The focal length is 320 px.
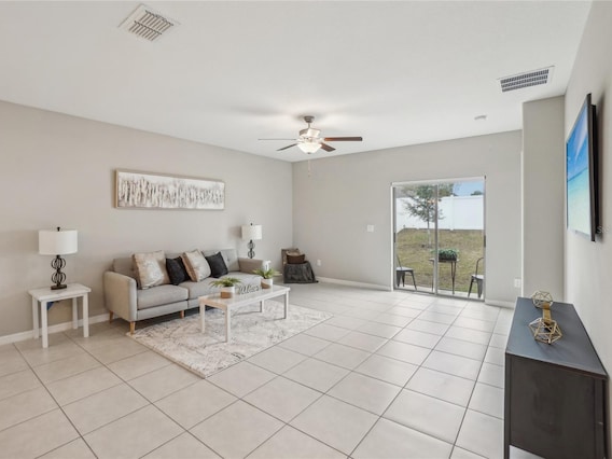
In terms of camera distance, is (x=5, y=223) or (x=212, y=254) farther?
(x=212, y=254)

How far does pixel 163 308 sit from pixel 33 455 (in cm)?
221

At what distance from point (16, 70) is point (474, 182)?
6.15 m

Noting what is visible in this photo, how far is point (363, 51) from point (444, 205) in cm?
393

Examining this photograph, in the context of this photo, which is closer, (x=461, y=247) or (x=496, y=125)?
(x=496, y=125)

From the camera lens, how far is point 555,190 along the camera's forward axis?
11.7ft

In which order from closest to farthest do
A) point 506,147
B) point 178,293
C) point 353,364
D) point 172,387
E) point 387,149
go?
point 172,387 < point 353,364 < point 178,293 < point 506,147 < point 387,149

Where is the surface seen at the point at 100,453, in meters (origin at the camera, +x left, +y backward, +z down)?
(1.25, -1.86, 1.36)

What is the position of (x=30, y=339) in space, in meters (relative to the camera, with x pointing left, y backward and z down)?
(3.24, -3.56, 1.30)

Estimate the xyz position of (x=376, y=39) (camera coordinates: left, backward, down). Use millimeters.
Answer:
(-526, -2410, -1433)

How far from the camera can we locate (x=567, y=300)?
10.9 ft

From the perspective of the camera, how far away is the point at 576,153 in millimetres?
2261

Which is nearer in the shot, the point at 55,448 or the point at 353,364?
the point at 55,448

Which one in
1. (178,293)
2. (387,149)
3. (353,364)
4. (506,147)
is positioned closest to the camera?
(353,364)

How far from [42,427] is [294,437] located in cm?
174

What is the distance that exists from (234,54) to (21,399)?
10.7 ft

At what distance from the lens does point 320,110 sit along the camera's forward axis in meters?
3.91

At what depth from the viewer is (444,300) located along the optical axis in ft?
18.2

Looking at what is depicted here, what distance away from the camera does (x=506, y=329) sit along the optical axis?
4155 millimetres

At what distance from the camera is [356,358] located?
128 inches

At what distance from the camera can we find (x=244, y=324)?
416 cm

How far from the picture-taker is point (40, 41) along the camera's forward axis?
2312 millimetres

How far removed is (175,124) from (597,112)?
4.43 metres
